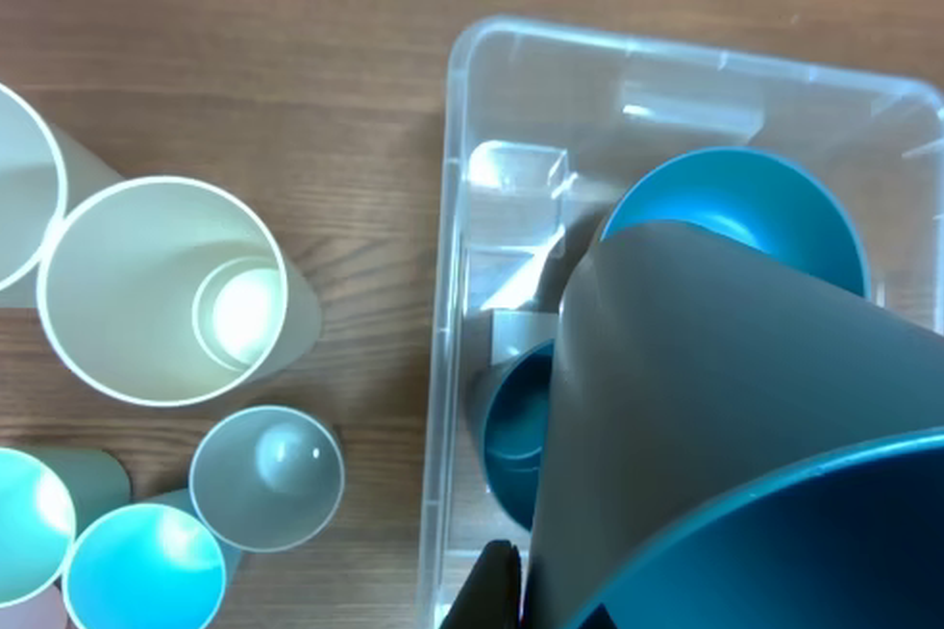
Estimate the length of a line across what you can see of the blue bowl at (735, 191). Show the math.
Physical span ≈ 13.7 cm
Opposite edges: (635, 185), (854, 233)
Span in pixels = √((854 - 635)² + (233 - 185)²) = 224 px
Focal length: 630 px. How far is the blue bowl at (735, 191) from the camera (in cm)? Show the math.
Distance from the camera = focal length · physical span / span in pixels = 630 · 13.7 / 224 = 38.5 cm
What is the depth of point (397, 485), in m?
0.418
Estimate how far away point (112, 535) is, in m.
0.323
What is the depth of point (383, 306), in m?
0.419
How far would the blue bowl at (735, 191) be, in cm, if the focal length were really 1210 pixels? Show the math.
Distance from the camera = focal length · physical span / span in pixels = 1210 · 13.7 / 224 = 74.0 cm
